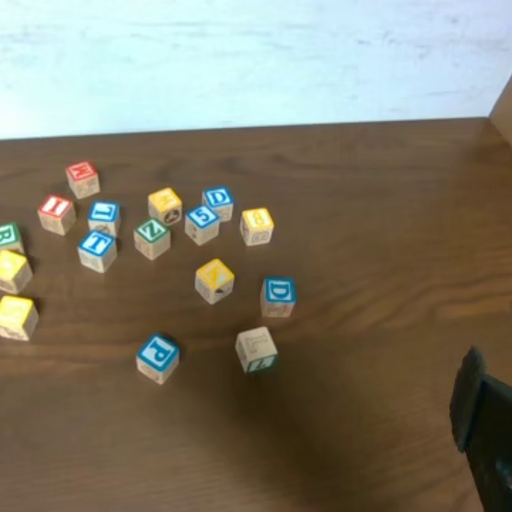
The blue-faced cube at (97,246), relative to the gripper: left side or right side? left
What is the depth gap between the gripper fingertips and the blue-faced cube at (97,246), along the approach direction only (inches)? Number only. 14.9
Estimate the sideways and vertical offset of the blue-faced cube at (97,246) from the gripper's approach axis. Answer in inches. left 5.1 and down 5.0
